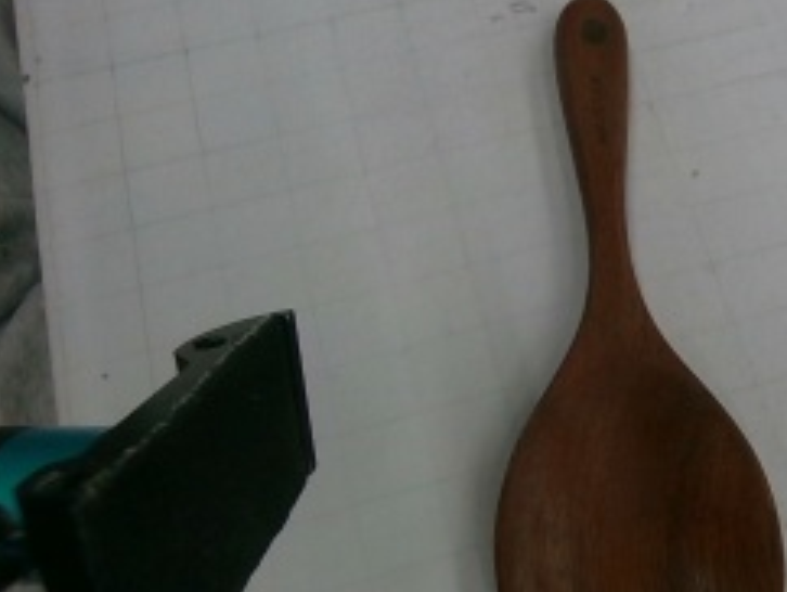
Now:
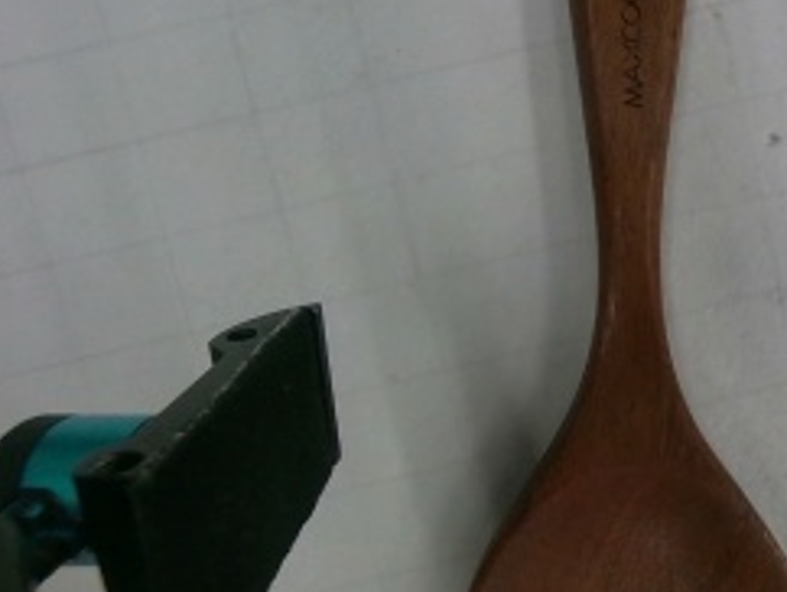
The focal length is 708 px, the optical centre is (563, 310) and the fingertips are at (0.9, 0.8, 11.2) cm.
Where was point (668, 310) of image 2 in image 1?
[637, 274]
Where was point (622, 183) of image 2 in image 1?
[599, 185]
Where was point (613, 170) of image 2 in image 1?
[593, 179]
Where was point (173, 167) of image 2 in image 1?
[312, 203]
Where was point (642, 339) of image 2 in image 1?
[618, 279]
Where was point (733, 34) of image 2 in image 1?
[661, 117]
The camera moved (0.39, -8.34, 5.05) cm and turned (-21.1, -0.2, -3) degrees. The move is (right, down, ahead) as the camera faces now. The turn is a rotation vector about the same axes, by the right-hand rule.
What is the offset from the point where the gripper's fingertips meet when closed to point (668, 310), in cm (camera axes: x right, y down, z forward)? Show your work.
Same point in image 1: (637, 274)
Lens distortion: small
Without the rotation = (637, 274) rotated by (21.1, 0.2, 3) degrees = (656, -1)
Shift in y = -1 - 310 = -311 px
Pixels from centre = -1 - 310 = -311 px
Depth = (focal length * move down - pixels from centre * move ahead) / shift = (708 * (-8.34) - (-311) * 5.05) / (-311) = (-5904.72 - (-1570.55)) / (-311) = -4334.17 / (-311) = 13.9 cm
Right of the camera = (x - centre x) * depth / focal length = (668 - 563) * 13.9 / 708 = 2.1 cm
Down from the camera = (y - centre y) * depth / focal length = (310 - 310) * 13.9 / 708 = 0.0 cm
Offset = (right, down, depth) - fingertips = (2.1, 0.0, 13.9) - (0.9, 0.8, 11.2) = (1.2, -0.8, 2.7) cm
Would closing now pinch that exact spot? no
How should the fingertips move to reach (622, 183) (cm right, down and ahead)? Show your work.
Same point in image 1: (599, 185)
Lens distortion: small
Without the rotation = (599, 185) rotated by (21.1, 0.2, 3) degrees = (622, -115)
Shift in y = -115 - 183 = -298 px
Pixels from centre = -115 - 310 = -425 px
Depth = (focal length * move down - pixels from centre * move ahead) / shift = (708 * (-8.34) - (-425) * 5.05) / (-298) = (-5904.72 - (-2146.25)) / (-298) = -3758.47 / (-298) = 12.6 cm
Right of the camera = (x - centre x) * depth / focal length = (622 - 563) * 12.6 / 708 = 1.1 cm
Down from the camera = (y - centre y) * depth / focal length = (183 - 310) * 12.6 / 708 = -2.3 cm
Offset = (right, down, depth) - fingertips = (1.1, -2.3, 12.6) - (0.9, 0.8, 11.2) = (0.2, -3.1, 1.4) cm
Would closing now pinch that exact spot? no
